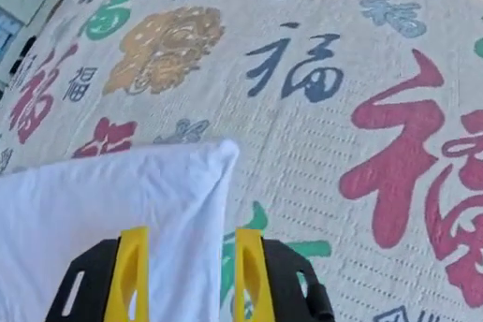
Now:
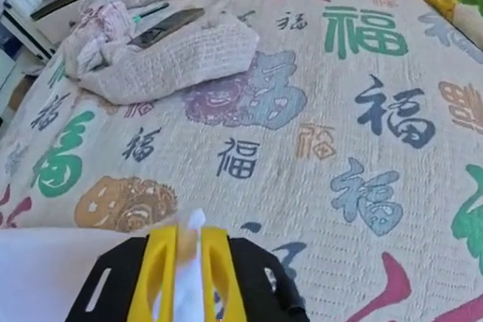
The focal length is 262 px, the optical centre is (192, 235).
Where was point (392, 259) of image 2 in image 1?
[422, 55]
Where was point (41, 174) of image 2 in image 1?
[89, 25]
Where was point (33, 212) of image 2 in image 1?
[78, 54]
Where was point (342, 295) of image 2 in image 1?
[378, 71]
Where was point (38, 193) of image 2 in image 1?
[85, 38]
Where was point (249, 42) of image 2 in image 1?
out of view
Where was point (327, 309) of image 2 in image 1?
[364, 80]
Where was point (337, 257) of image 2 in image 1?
[370, 45]
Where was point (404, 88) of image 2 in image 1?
out of view
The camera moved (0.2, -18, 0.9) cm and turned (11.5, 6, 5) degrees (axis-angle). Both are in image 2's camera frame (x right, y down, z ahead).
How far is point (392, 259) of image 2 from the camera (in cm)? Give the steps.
Same point in image 1: (422, 55)
Lens distortion: too large to triangulate
Depth ≈ 20.6 cm
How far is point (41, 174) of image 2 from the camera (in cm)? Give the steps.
Same point in image 1: (89, 25)
Lens distortion: too large to triangulate
Depth ≈ 40.6 cm
